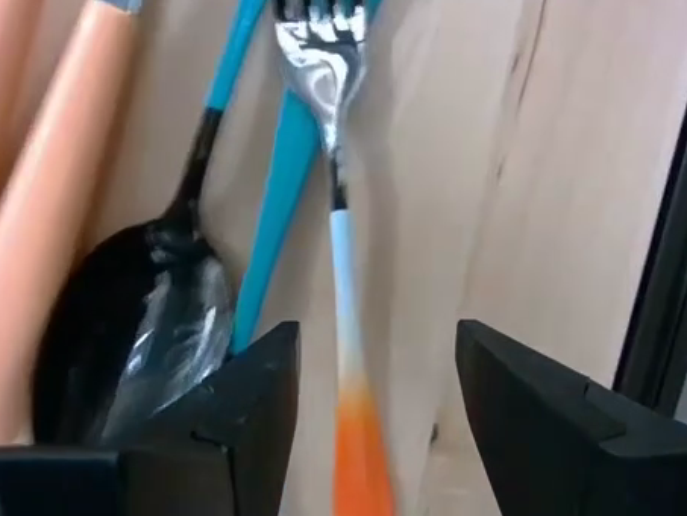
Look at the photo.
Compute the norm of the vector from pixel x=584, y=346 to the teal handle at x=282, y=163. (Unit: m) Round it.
0.11 m
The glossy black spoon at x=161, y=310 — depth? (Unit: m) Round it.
0.13 m
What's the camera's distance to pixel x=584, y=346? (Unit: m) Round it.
0.15 m
